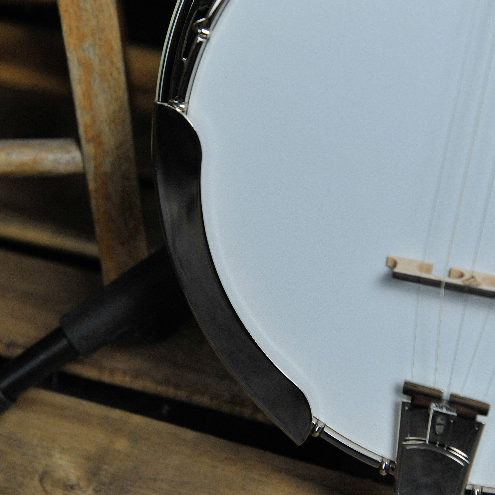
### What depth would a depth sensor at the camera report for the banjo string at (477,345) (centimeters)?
39 cm

